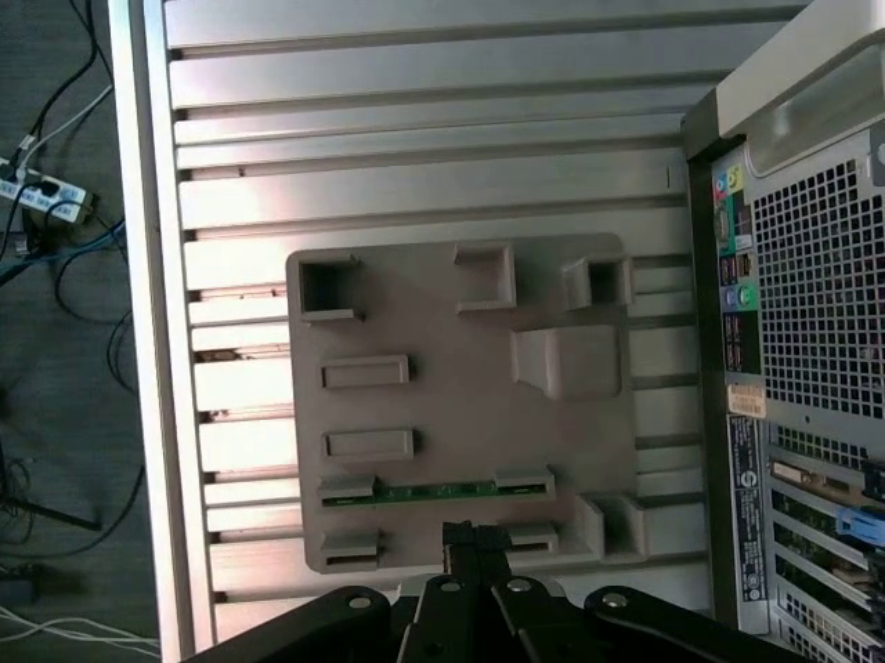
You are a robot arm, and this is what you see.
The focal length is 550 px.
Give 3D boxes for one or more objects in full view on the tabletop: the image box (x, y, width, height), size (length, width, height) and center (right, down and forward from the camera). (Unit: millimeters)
- gray plastic tray: [288, 233, 354, 339], [215, 201, 144], [15, 44, 285] mm

